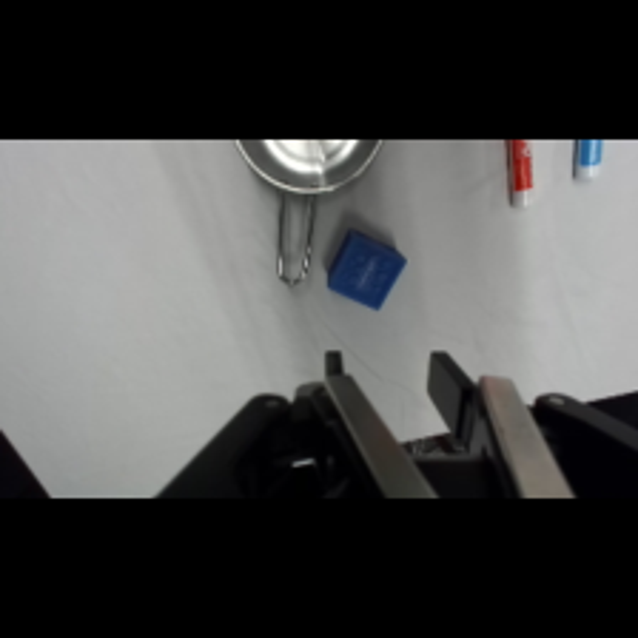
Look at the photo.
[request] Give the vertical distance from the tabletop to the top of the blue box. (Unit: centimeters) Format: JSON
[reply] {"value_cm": 5.0}
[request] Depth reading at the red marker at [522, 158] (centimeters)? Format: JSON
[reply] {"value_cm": 31.9}
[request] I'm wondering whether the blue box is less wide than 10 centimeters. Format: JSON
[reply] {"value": true}
